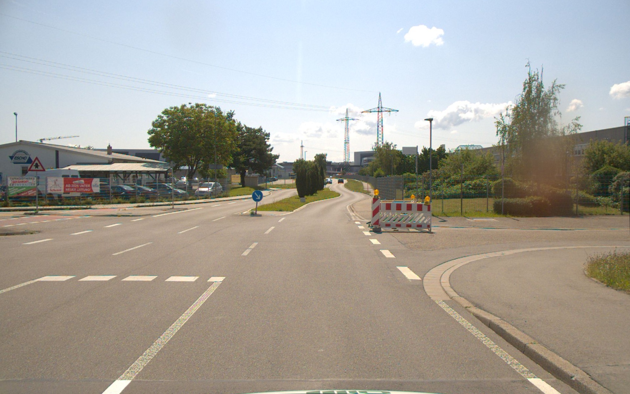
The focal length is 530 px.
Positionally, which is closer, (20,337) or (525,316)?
(20,337)

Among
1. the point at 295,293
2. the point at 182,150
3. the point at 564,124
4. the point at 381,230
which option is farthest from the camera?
the point at 182,150

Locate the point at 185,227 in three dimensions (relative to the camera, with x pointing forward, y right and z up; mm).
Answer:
(20231, -5138, -1232)

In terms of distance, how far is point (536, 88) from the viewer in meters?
31.9

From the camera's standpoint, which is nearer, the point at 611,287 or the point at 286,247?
the point at 611,287

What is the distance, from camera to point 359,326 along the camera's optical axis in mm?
6110

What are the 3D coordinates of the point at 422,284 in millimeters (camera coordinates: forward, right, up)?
(8963, 1730, -1462)

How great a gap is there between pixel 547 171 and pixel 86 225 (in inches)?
1035

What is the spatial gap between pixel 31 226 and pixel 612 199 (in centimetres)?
3253

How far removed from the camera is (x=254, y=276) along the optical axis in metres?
9.51

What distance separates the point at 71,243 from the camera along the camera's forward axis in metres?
14.8

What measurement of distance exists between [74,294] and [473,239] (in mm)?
12528

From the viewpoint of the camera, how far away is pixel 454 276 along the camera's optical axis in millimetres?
9674

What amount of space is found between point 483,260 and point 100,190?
34.5m

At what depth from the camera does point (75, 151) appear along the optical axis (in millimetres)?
64712

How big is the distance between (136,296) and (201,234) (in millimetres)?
9787

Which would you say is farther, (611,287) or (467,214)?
(467,214)

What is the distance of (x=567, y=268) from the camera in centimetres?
1033

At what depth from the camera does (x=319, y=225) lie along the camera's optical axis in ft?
72.8

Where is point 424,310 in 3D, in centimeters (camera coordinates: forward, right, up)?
(693, 137, -145)

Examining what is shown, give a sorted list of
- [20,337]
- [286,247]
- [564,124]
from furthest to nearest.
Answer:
1. [564,124]
2. [286,247]
3. [20,337]

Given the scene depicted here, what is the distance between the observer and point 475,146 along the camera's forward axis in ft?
178

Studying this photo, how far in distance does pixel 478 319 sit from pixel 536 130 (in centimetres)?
2845
